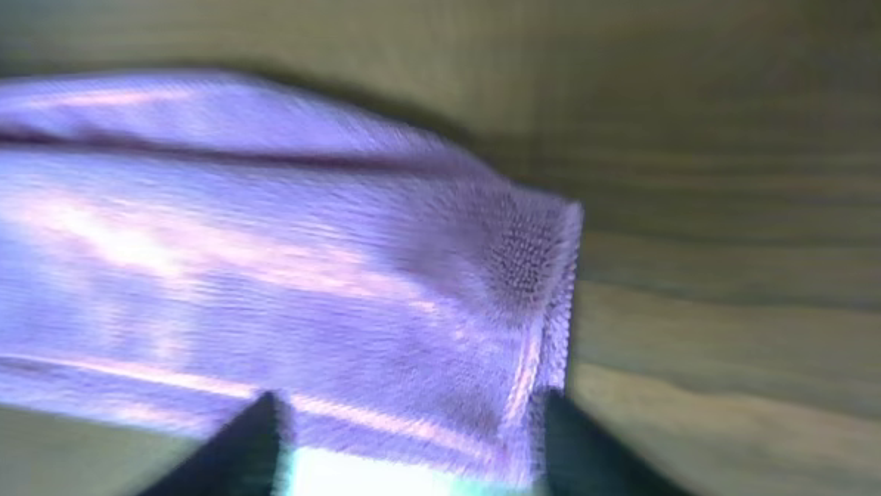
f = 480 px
Prompt: is the gripper right of the cloth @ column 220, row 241
Return a boolean.
Response: True

Prompt: Tell me whether the jaws would still fall short of the cloth once pushed 1 inch along their axis. Return a boolean.
Response: True

Prompt: If I want the jaws centered on the cloth vertically in the wrist view, how far up or down do I go?
Response: 0.3 inches up

